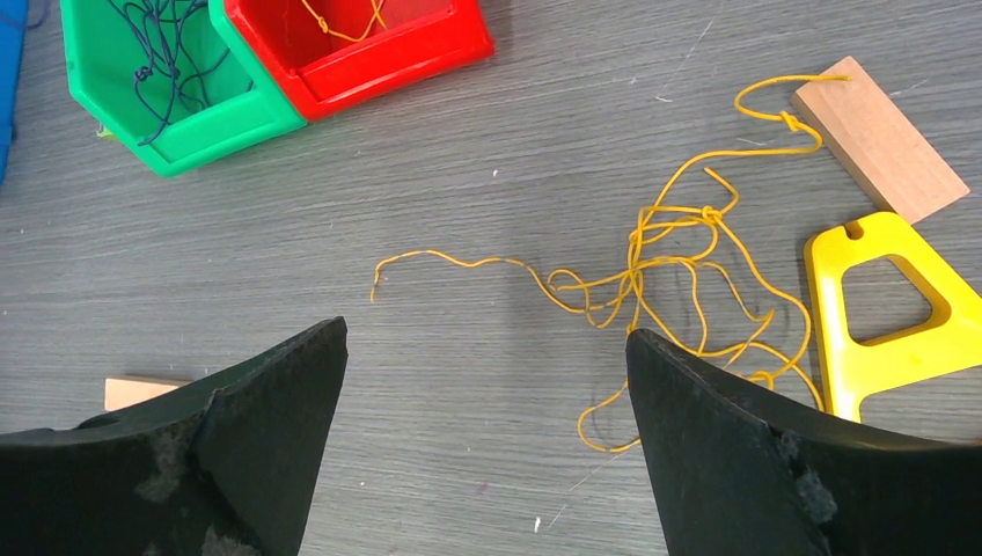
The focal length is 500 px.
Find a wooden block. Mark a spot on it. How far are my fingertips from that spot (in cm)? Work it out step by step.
Where the fingertips would meet: pixel (483, 336), depth ≈ 14.9 cm
Wooden block: pixel (901, 173), depth ≈ 20.7 cm
Forward = object depth - fingertip depth = 20.7 - 14.9 = 5.8 cm
Right of the fingertips ≈ 17.4 cm
Down from the fingertips ≈ -6.1 cm
Total distance = sqrt(forward^2 + right^2 + down^2) = sqrt(5.8^2 + 17.4^2 + (-6.1)^2) = 19.3 cm
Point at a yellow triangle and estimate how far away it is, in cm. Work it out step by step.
Position in the image: (874, 365)
Opposite edges: (883, 212), (908, 383)
Apparent size = sqrt((908 - 883)^2 + (383 - 212)^2) = 173 px
Physical size ≈ 7.1 cm
Distance = focal length * physical size / apparent size = 500 * 7.1 / 173 = 20.5 cm
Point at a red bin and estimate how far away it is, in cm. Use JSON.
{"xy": [332, 72], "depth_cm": 27.1}
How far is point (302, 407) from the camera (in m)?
0.12
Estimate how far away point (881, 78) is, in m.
0.22
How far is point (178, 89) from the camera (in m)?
0.34
